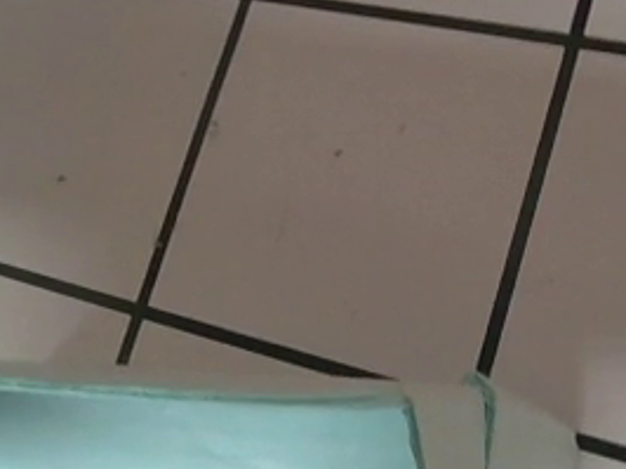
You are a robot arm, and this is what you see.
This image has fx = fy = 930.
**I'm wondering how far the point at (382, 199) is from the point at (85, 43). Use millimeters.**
Estimated: 115mm.

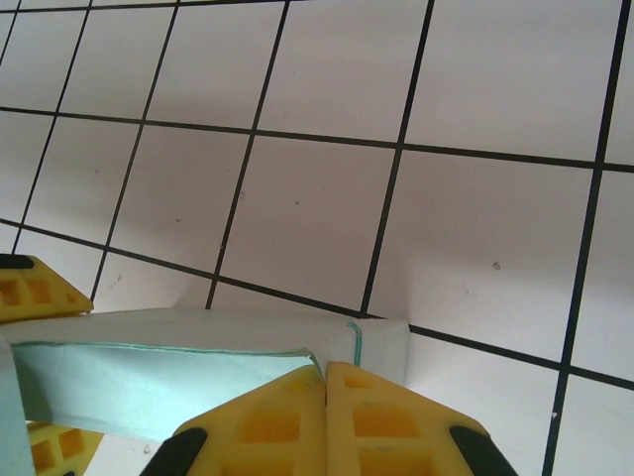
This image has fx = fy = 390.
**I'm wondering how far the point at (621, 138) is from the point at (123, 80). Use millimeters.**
Estimated: 341mm.

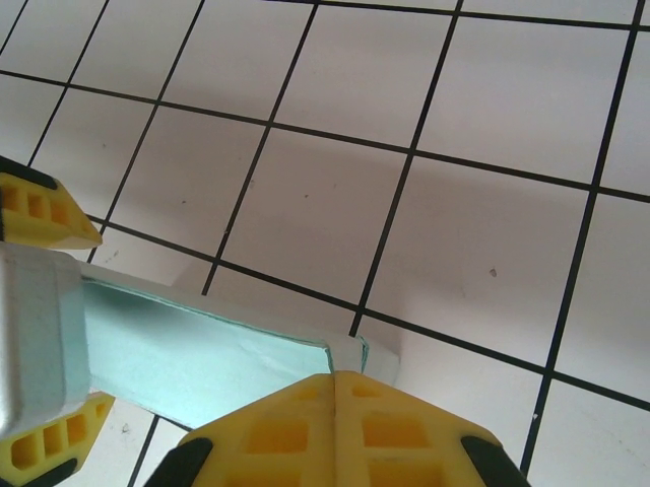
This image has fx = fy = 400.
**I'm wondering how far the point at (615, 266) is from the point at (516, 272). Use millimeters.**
Estimated: 47mm.

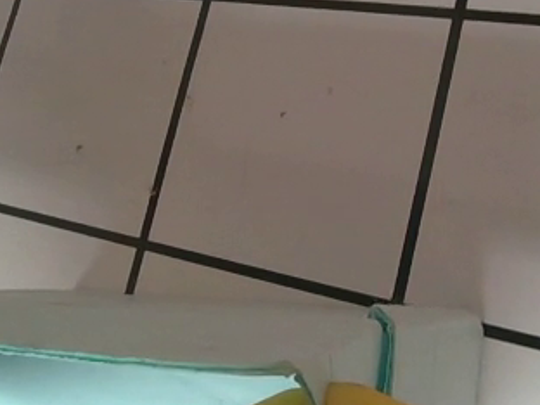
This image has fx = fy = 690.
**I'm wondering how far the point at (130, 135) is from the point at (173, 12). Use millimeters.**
Estimated: 52mm.

